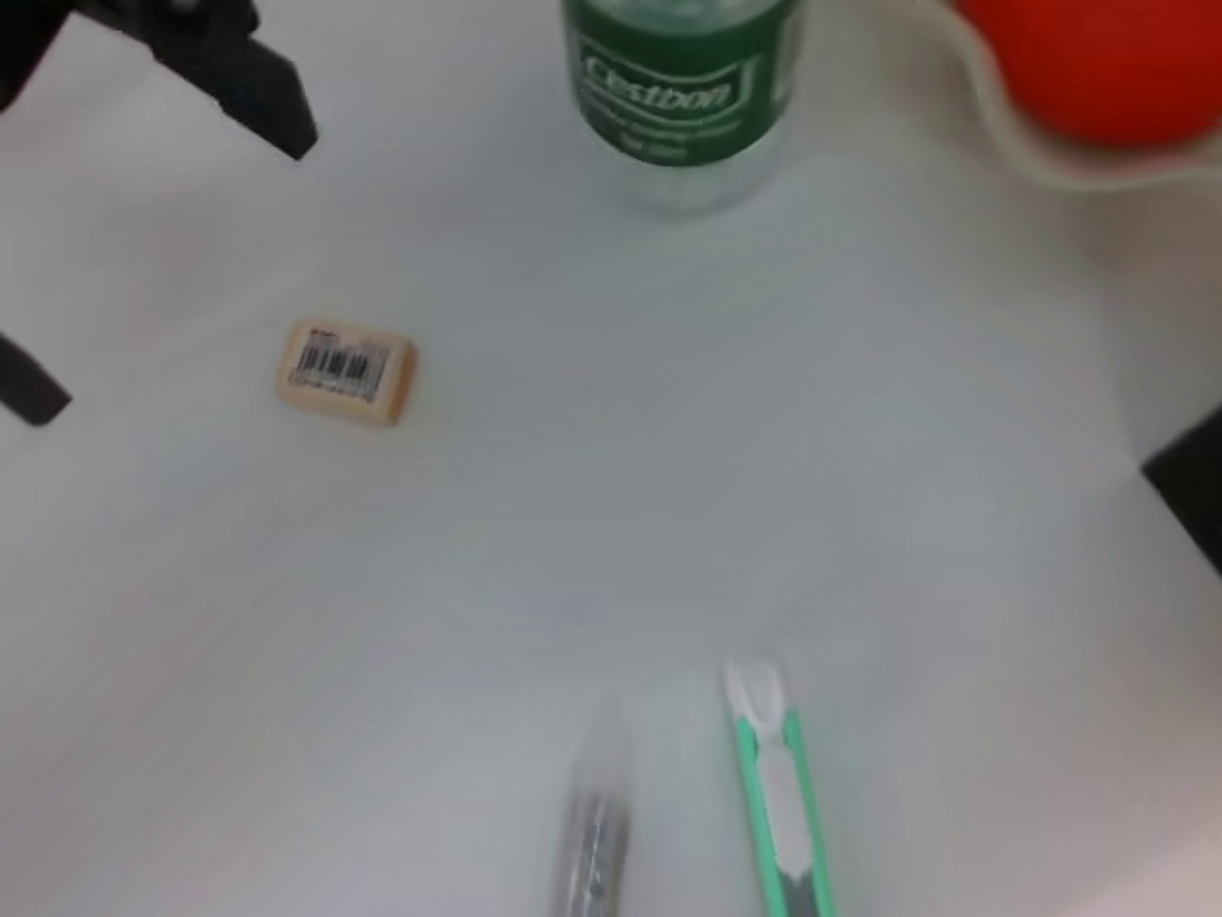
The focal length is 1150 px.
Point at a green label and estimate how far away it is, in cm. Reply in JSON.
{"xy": [673, 100], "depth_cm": 26.8}
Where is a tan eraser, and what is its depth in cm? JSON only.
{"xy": [350, 371], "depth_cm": 29.9}
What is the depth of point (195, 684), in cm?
28.7
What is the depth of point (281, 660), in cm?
28.8
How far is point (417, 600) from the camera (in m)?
0.291
